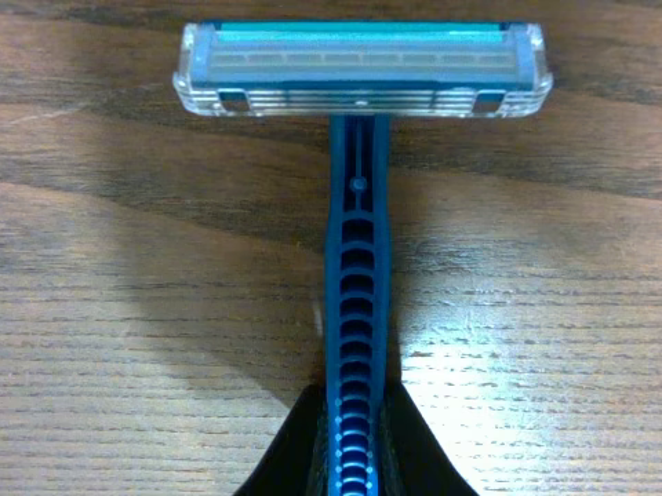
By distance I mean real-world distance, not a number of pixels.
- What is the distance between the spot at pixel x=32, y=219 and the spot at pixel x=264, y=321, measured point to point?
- 4.5 centimetres
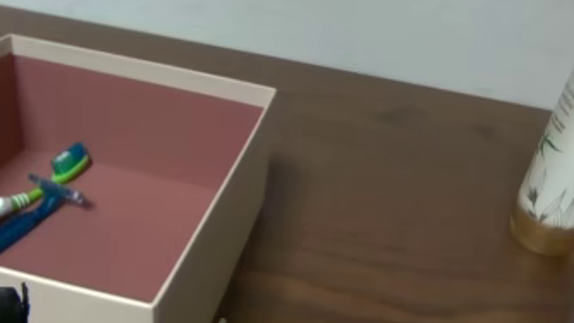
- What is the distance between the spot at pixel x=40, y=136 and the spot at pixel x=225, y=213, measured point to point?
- 20.1 centimetres
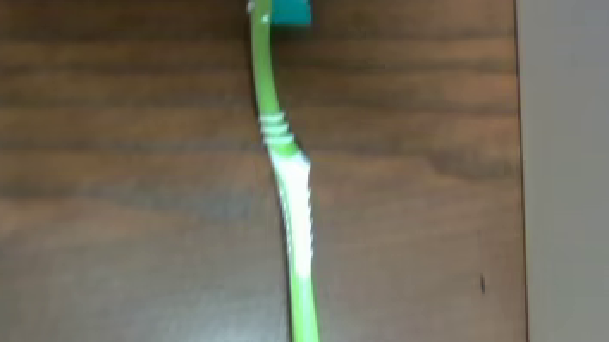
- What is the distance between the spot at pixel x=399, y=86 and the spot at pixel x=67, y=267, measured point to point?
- 12.1 centimetres
